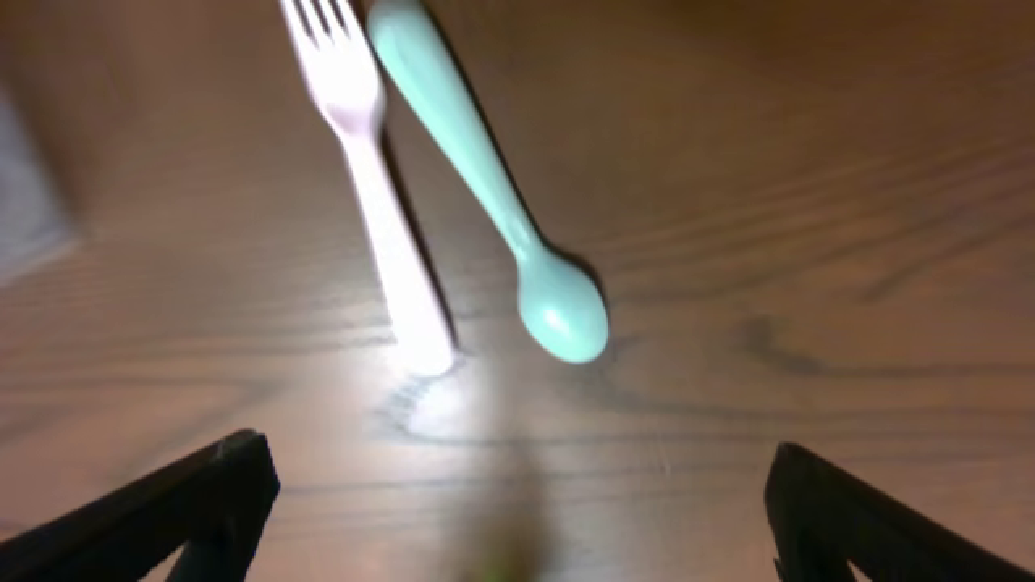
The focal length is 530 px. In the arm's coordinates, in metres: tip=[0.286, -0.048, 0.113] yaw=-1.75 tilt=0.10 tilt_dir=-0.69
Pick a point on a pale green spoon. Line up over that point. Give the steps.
Pale green spoon: at (558, 296)
Going straight down, the gripper lands at: (499, 267)
Gap right in the image ≈ 0.024 m
Gap up in the image ≈ -0.011 m
Image right, in the arm's axes = (cos(yaw), sin(yaw)) = (cos(-1.75), sin(-1.75)) = (-0.178, -0.984)
Image up, in the arm's axes = (-sin(yaw), cos(yaw)) = (0.984, -0.178)
Move = gap right · image right + gap up · image up = 0.024 · (-0.178, -0.984) + (-0.011) · (0.984, -0.178) = (-0.015, -0.022) m
Goal = tip + move = (0.286, -0.048) + (-0.015, -0.022) = (0.271, -0.070) m
Distance to move = √((-0.015)² + (-0.022)²) = 0.027 m
Lined up already (within 0.02 m)? 0.027 ≥ 0.02, so no
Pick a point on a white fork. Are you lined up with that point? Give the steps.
White fork: at (332, 49)
Going straight down, the gripper lands at: (499, 267)
Gap right in the image ≈ -0.059 m
Gap up in the image ≈ 0.082 m
Image right, in the arm's axes = (cos(yaw), sin(yaw)) = (cos(-1.75), sin(-1.75)) = (-0.178, -0.984)
Image up, in the arm's axes = (-sin(yaw), cos(yaw)) = (0.984, -0.178)
Move = gap right · image right + gap up · image up = -0.059 · (-0.178, -0.984) + 0.082 · (0.984, -0.178) = (0.091, 0.043) m
Goal = tip + move = (0.286, -0.048) + (0.091, 0.043) = (0.377, -0.005) m
Distance to move = √(0.091² + 0.043²) = 0.101 m
Lined up (within 0.02 m)? 0.101 ≥ 0.02, so no
